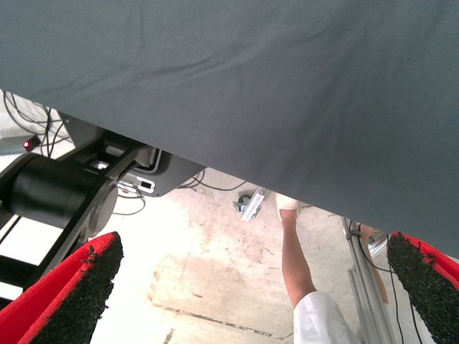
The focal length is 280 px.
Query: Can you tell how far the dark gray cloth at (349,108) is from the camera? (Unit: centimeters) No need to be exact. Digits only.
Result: 21
